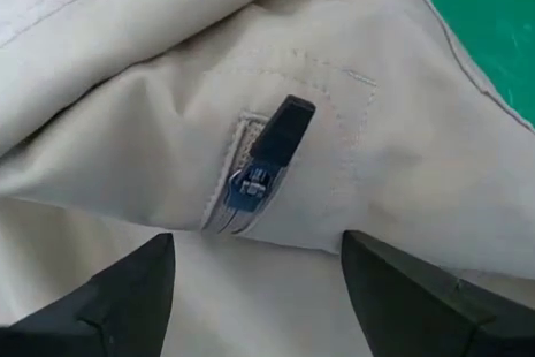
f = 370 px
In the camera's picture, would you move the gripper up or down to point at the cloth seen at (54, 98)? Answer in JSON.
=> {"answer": "up"}
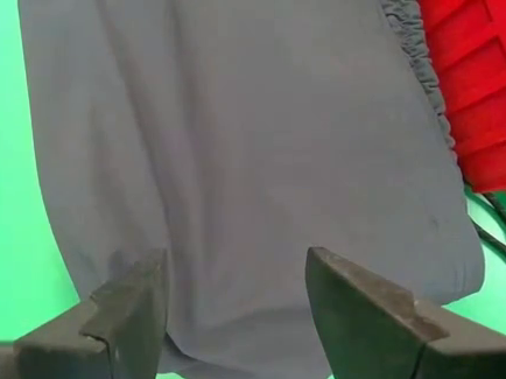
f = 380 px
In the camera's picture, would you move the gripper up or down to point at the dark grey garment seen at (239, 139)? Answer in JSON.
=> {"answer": "up"}
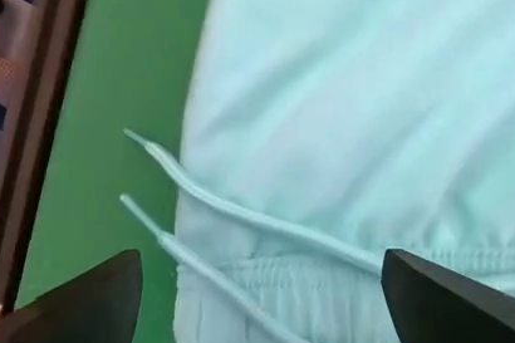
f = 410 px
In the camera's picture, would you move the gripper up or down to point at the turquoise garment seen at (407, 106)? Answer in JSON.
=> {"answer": "up"}
